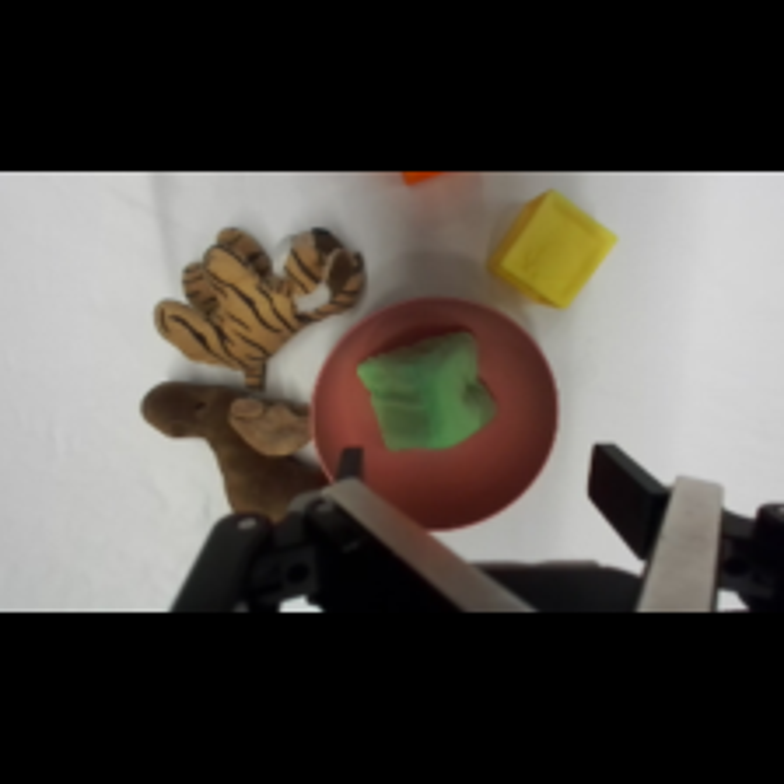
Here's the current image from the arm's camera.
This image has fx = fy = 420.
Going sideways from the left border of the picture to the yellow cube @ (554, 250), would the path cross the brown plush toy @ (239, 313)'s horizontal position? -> yes
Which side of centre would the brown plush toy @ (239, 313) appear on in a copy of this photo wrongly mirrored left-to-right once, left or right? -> right
